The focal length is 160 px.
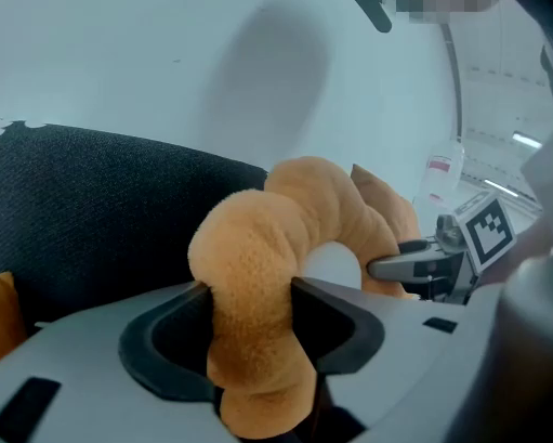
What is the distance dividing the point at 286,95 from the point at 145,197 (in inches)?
11.33

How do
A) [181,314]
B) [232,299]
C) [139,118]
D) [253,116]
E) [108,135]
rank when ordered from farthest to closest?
[253,116] → [139,118] → [108,135] → [232,299] → [181,314]

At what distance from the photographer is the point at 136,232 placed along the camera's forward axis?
154 mm

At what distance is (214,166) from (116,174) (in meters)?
0.129

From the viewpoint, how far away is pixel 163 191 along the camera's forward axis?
168mm

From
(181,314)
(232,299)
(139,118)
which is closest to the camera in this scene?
(181,314)

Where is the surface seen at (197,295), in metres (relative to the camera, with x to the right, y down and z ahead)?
(-0.037, 0.037, 0.072)

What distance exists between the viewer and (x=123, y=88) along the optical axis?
0.117 m

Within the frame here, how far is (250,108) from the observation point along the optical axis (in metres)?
0.231

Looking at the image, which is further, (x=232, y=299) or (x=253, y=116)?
(x=253, y=116)

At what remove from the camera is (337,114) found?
33.4 cm

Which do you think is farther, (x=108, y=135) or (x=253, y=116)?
(x=253, y=116)

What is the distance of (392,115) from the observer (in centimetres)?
46.6

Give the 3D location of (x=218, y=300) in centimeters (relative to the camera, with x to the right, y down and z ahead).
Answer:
(-3.1, 4.4, 8.2)

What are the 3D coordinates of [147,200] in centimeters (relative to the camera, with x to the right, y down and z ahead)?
(-15.2, -2.1, 15.8)

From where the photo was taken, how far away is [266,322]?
0.281ft

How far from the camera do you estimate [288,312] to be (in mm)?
92

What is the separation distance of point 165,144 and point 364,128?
497 millimetres

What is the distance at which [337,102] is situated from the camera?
12.51 inches

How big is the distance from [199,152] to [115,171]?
11.6 centimetres

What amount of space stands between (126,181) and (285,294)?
203 mm

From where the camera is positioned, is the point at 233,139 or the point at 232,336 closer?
the point at 232,336

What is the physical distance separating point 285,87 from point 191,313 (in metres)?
0.342
